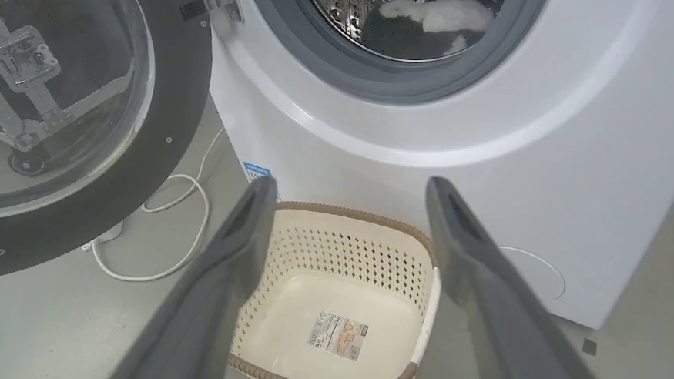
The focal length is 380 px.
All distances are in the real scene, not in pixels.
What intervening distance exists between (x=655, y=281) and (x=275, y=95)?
63.7 cm

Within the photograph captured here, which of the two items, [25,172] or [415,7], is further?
[415,7]

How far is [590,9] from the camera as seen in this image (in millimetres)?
280

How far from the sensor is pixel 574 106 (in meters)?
0.324

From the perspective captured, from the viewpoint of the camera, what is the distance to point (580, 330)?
1.744ft

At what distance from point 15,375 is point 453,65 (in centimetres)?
83.1

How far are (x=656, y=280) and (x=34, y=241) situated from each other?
835 millimetres

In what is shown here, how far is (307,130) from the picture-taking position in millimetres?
540

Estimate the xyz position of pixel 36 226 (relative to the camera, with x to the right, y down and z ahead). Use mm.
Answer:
(-323, 40, 400)

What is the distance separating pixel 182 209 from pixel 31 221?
472 millimetres

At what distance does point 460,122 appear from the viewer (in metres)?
0.414

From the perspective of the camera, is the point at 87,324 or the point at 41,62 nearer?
the point at 41,62

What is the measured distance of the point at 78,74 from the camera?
0.375 meters

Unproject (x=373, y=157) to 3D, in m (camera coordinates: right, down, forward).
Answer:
(0.047, -0.043, 0.504)

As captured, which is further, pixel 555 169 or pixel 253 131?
pixel 253 131

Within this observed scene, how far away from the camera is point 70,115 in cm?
38.5

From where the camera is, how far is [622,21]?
0.896 feet

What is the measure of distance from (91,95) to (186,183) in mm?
558

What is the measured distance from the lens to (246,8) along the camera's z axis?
474mm

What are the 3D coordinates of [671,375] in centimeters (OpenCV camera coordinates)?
(42.9, 24.0, 47.3)

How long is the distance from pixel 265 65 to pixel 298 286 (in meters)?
0.366

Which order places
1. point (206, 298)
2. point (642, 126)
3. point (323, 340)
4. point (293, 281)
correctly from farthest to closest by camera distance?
point (293, 281), point (323, 340), point (642, 126), point (206, 298)

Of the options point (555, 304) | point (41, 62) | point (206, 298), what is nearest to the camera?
point (206, 298)
